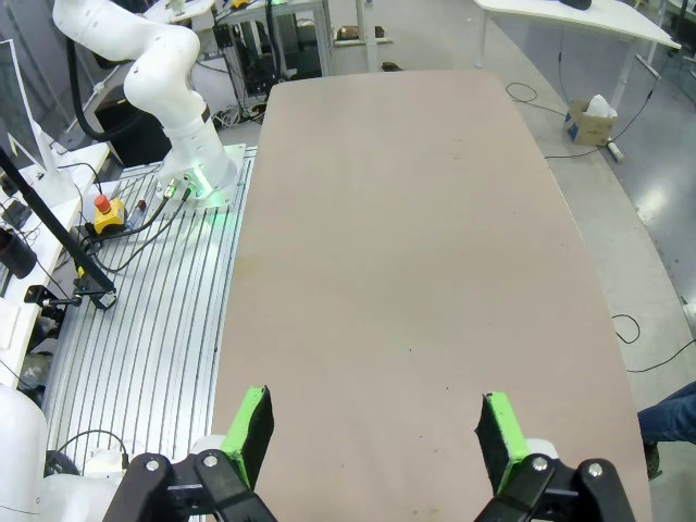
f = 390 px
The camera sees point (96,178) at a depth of 939 millimeters.
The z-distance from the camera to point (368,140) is 776 millimeters.
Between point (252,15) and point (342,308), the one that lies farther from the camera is point (252,15).
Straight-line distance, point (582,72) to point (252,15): 2703 millimeters.
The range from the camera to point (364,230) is 643 millimeters.
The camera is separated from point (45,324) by 764 millimeters.
